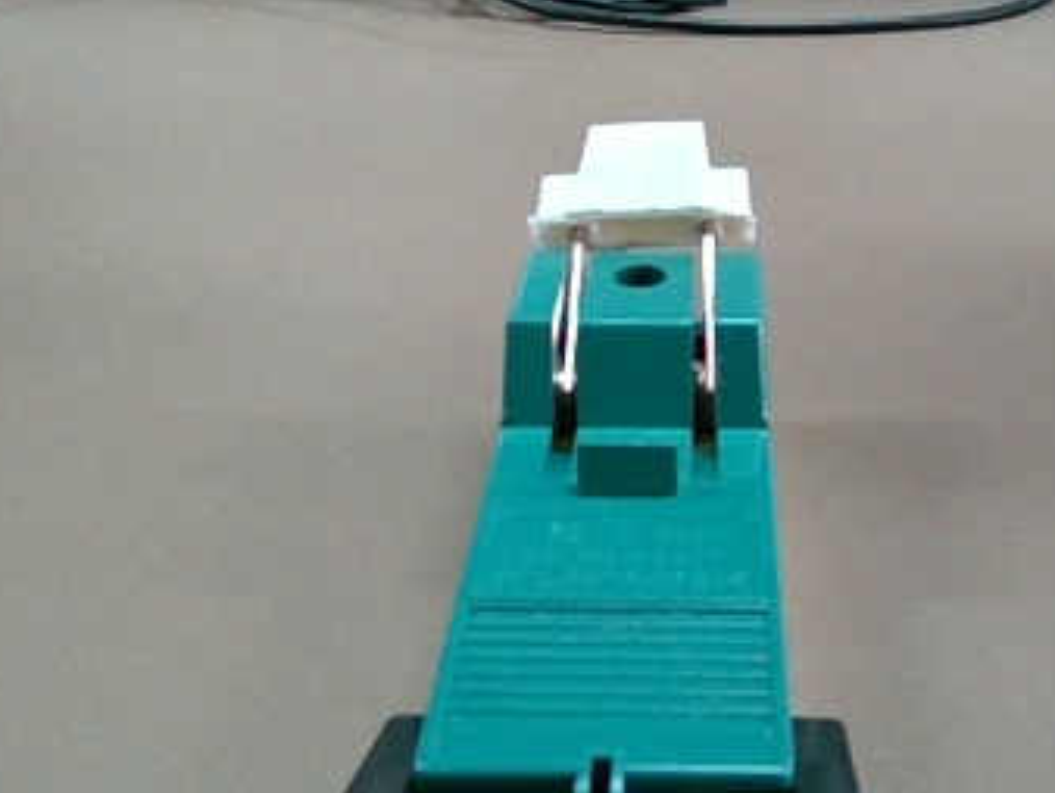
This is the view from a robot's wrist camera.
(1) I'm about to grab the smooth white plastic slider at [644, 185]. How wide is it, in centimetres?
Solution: The smooth white plastic slider at [644, 185]: about 3.7 centimetres.
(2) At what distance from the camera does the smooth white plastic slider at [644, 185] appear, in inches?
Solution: Approximately 8.4 inches.
